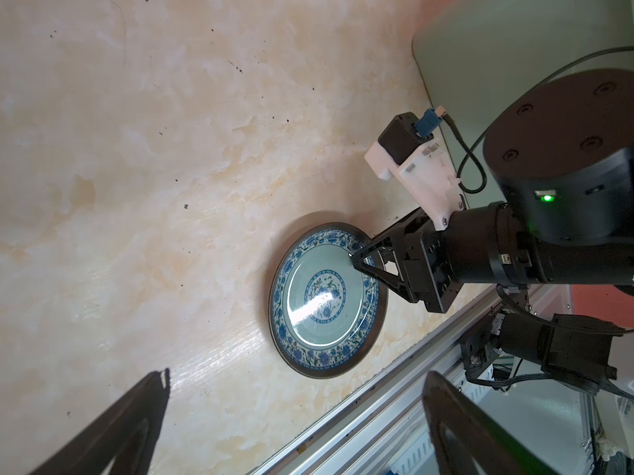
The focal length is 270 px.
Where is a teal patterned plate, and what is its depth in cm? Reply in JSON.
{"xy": [327, 300], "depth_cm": 29.0}
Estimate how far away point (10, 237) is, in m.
0.176
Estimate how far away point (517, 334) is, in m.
0.413
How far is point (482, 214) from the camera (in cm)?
20.0
